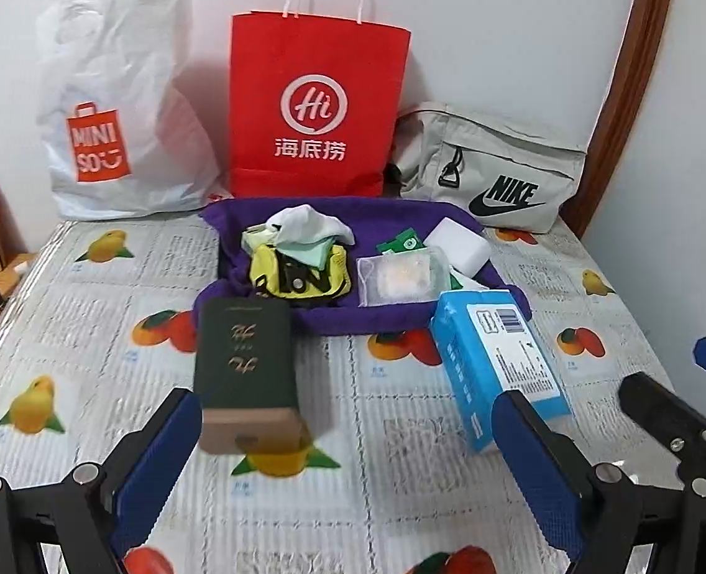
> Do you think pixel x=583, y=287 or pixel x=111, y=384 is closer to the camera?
Pixel x=111, y=384.
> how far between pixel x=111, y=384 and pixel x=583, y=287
~25.6 in.
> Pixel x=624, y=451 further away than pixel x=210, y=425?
Yes.
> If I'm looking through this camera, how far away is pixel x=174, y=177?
~17.4 in.
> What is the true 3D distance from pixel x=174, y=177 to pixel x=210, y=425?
~13.3 in.
